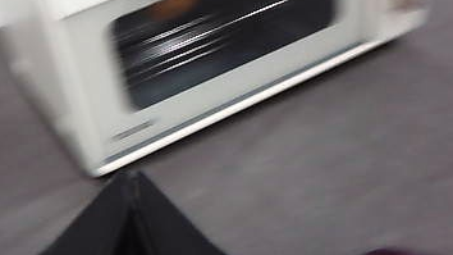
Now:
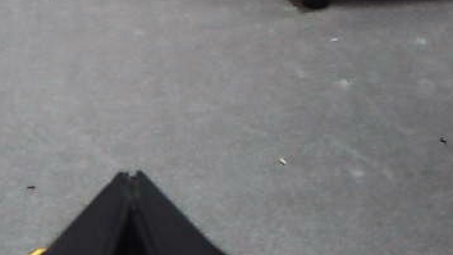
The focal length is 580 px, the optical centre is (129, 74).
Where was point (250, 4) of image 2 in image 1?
[54, 189]
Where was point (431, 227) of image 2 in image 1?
out of view
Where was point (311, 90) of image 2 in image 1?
out of view
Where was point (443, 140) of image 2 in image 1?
out of view
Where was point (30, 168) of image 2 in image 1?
out of view
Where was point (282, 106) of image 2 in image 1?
out of view
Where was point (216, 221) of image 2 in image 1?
out of view
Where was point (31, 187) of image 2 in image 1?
out of view
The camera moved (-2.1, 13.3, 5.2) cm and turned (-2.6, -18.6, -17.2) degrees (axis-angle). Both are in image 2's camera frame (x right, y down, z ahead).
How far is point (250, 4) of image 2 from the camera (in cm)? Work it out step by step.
Same point in image 1: (54, 189)
Lens distortion: small
Corrected for the turn = (54, 189) rotated by (2.6, 18.6, 17.2) degrees = (214, 163)
Shift in y = 163 - 4 = 159 px
Pixels from centre = 163 - 74 = 89 px
Depth = (focal length * move down - pixels from centre * move ahead) / shift = (580 * 13.3 - 89 * 5.2) / 159 = (7714 - 462.8) / 159 = 7251.2 / 159 = 45.6 cm
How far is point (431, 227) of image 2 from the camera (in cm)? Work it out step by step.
Same point in image 1: out of view, so can't triangulate
Depth ≈ 26.3 cm
